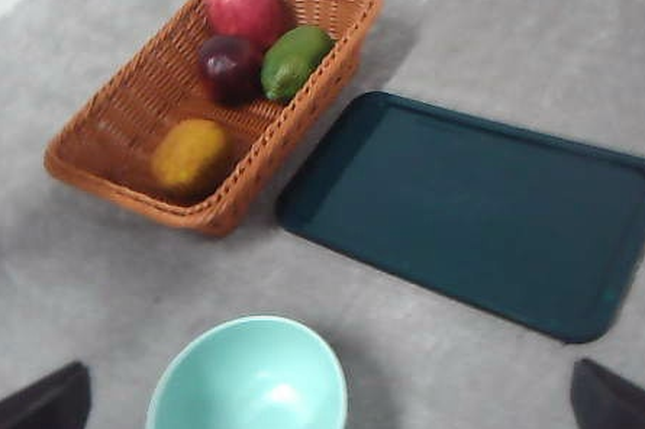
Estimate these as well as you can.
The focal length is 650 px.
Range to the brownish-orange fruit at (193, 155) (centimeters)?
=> 50.2 centimeters
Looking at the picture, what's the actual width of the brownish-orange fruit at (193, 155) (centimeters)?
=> 5.0 centimeters
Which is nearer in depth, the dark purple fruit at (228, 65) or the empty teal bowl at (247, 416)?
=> the empty teal bowl
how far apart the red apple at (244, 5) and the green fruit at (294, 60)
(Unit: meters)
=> 0.083 meters
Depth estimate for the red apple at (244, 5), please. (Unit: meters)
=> 0.590 meters
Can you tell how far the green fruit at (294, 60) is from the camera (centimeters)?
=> 55.5 centimeters
